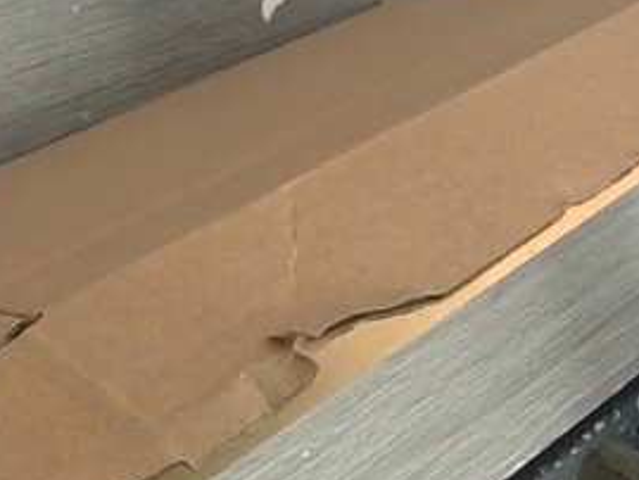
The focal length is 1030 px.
### How far into the scene is the spot at pixel (274, 276), counting from the camera, in m?
0.131m

### Is the spot at pixel (162, 81) in excess of 0.59m from the lens? Answer yes or no.
no

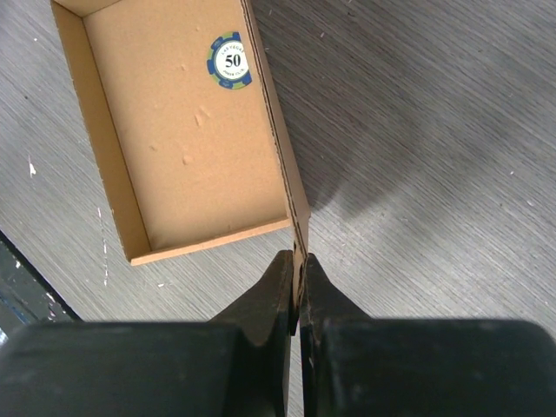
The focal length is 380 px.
### How far into the scene is the spot at pixel (131, 18), counting from the camera, in m?
0.283m

### Is the spot at pixel (347, 59) in excess of 0.1m from the lens? Answer yes or no.
yes

